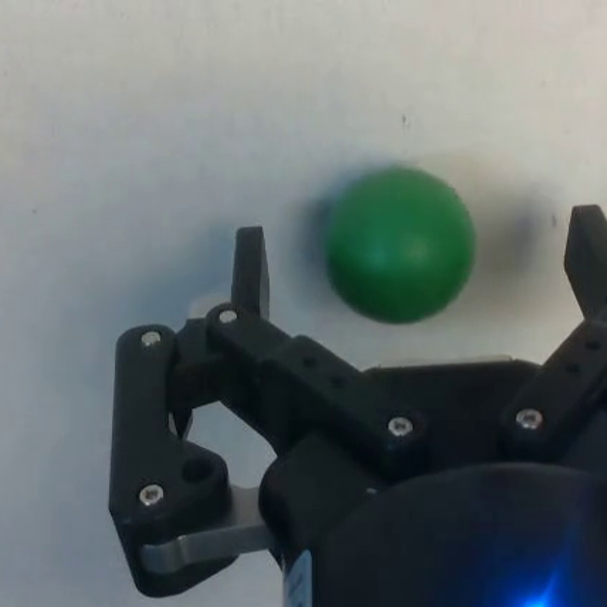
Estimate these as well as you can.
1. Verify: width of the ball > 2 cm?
Yes.
